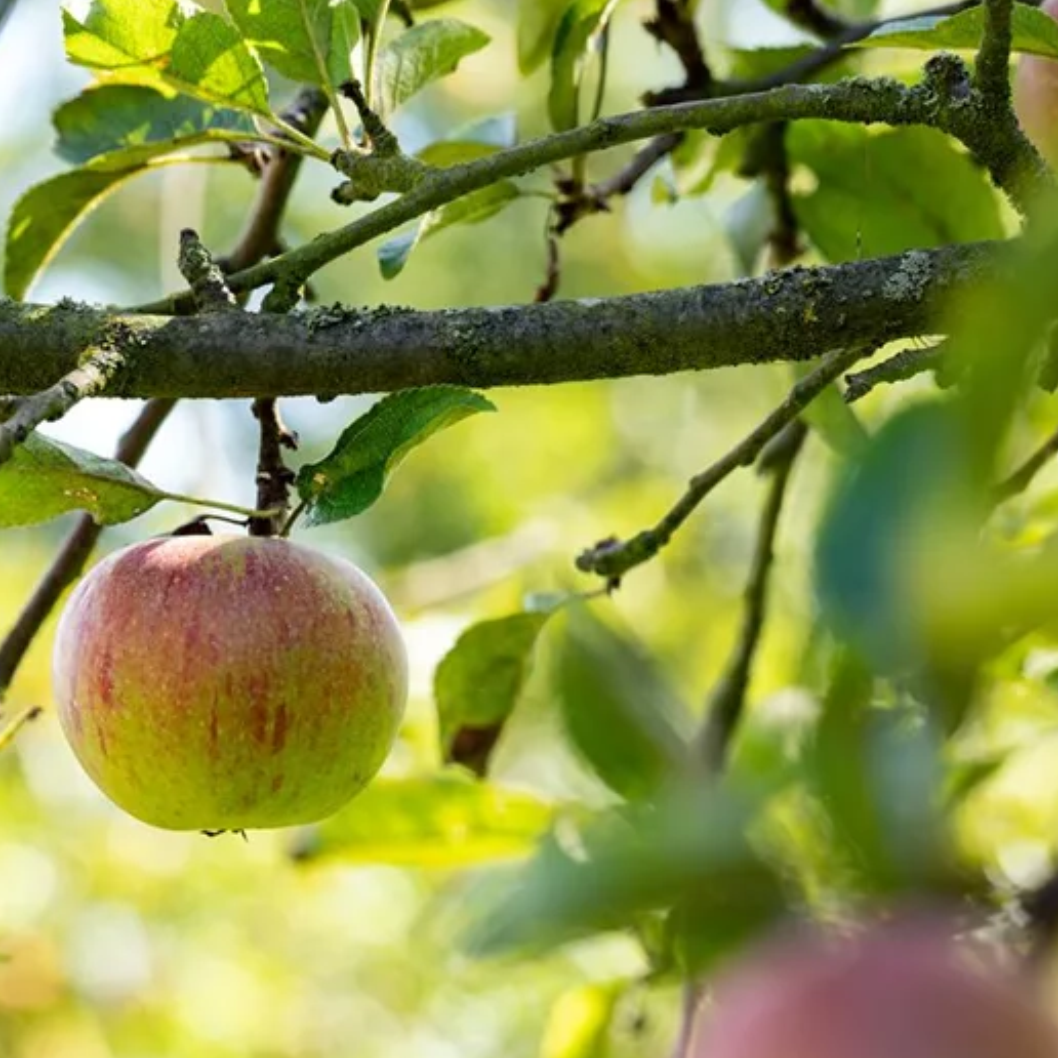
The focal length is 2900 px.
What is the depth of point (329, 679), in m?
0.603
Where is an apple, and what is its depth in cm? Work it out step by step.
Location: (230, 679)
Edge pixels: (54, 671), (407, 692)
Apparent span = √((407 - 54)² + (692 - 671)²) = 354 px
Real span ≈ 7.4 cm
Distance from the camera = focal length × real span / apparent span = 2900 × 7.4 / 354 = 60.6 cm
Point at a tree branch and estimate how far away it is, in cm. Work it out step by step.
Location: (749, 618)
Edge pixels: (708, 769), (798, 425)
Apparent span = √((798 - 708)² + (769 - 425)²) = 356 px
Real span ≈ 8.9 cm
Distance from the camera = focal length × real span / apparent span = 2900 × 8.9 / 356 = 72.5 cm
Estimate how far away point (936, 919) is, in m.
0.401
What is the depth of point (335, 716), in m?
0.605
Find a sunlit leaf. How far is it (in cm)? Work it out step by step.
Location: (427, 825)
Edge pixels: (298, 839), (552, 812)
Apparent span = √((552 - 298)² + (839 - 812)²) = 255 px
Real span ≈ 6.5 cm
Distance from the camera = focal length × real span / apparent span = 2900 × 6.5 / 255 = 73.9 cm
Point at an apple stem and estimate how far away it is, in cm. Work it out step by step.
Location: (271, 468)
Edge pixels: (269, 536), (271, 398)
Apparent span = √((271 - 269)² + (536 - 398)²) = 138 px
Real span ≈ 3.0 cm
Distance from the camera = focal length × real span / apparent span = 2900 × 3.0 / 138 = 63.0 cm
